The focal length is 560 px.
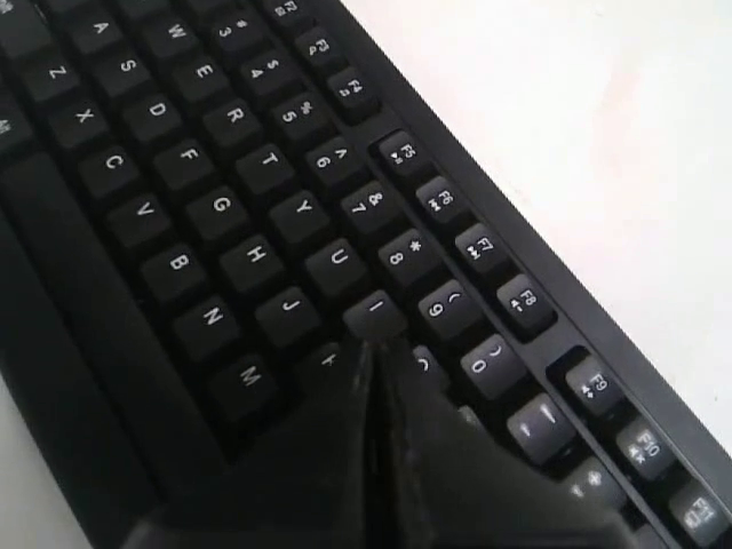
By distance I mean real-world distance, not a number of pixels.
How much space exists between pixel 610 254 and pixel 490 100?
0.071 m

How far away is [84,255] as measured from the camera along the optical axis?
15.7cm

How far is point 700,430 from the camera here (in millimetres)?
153

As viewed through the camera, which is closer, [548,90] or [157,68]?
[157,68]

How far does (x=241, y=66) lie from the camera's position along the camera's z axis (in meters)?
0.182

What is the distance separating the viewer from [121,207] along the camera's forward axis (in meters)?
0.162

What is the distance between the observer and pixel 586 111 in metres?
0.215

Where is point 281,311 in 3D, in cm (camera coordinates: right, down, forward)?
(-2.3, 1.7, 15.4)

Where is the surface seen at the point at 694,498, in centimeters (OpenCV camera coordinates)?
(8.3, 6.2, 14.3)

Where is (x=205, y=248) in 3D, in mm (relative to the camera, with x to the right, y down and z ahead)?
(-45, -1, 161)

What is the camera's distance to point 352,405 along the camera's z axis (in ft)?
0.282

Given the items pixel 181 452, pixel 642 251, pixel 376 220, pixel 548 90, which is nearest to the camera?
pixel 181 452

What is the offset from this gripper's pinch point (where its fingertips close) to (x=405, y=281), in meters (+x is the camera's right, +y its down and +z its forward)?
(0.010, -0.025, 0.039)

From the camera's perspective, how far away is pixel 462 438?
7.6cm

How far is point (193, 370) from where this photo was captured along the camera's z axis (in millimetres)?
148

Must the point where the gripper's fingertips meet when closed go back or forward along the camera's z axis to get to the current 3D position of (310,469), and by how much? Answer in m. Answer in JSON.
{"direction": "back", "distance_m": 0.053}

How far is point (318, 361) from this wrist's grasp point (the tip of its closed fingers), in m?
0.034

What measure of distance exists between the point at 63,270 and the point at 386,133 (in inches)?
4.03

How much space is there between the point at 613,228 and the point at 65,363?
0.578 ft

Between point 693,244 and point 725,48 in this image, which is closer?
point 693,244

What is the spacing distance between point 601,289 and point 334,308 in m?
0.093

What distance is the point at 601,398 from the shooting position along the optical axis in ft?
0.492

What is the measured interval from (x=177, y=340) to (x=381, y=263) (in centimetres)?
5.9

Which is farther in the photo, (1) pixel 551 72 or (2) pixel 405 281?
(1) pixel 551 72

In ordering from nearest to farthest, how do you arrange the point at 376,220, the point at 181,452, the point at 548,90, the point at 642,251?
the point at 181,452
the point at 376,220
the point at 642,251
the point at 548,90

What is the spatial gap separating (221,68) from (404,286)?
3.65 inches

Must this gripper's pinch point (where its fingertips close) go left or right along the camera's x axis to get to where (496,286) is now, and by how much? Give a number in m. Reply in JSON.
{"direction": "right", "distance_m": 0.036}
